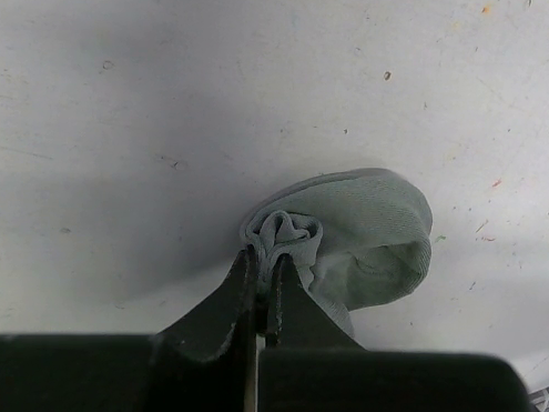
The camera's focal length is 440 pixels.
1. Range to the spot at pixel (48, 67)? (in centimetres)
10.0
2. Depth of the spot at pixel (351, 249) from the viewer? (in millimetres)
163
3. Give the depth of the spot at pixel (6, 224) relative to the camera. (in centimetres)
11.6
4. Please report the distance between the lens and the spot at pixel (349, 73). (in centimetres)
13.8
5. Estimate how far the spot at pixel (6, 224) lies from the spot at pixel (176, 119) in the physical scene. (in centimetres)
5.3
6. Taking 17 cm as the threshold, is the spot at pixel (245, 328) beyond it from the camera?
No
